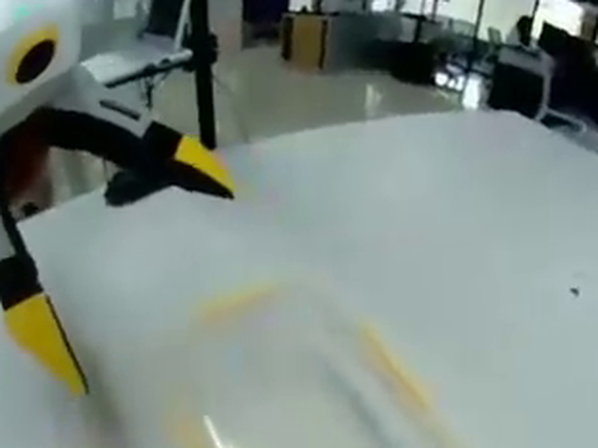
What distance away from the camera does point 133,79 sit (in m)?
0.58

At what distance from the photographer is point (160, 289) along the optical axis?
35.7cm

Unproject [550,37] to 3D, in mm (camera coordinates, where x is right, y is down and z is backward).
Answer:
(2442, -2157, -3372)

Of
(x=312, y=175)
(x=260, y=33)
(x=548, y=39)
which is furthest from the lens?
(x=260, y=33)

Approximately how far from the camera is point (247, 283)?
1.178ft

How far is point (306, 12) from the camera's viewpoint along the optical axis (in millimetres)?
4807

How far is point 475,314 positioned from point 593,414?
13.6cm

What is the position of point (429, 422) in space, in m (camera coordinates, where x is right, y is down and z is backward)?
(0.087, 0.130, -0.238)

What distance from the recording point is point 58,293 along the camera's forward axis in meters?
0.36

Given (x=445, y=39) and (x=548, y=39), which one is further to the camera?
(x=445, y=39)

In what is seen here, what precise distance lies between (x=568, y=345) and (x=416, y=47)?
502.8 cm

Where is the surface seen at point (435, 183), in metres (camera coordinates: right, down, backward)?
(0.185, -0.062, -0.543)

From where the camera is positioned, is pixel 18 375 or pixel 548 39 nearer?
pixel 18 375

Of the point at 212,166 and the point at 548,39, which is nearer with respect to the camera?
the point at 212,166

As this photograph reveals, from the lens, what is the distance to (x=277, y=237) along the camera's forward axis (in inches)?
16.59

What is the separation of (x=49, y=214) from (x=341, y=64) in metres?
4.68

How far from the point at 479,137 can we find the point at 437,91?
3.93 meters

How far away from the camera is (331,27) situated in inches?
175.62

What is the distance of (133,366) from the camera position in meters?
0.28

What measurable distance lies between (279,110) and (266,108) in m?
0.14

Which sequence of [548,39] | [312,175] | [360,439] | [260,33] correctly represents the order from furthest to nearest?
1. [260,33]
2. [548,39]
3. [312,175]
4. [360,439]

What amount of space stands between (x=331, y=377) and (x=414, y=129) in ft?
1.91

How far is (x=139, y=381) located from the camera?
0.27 m
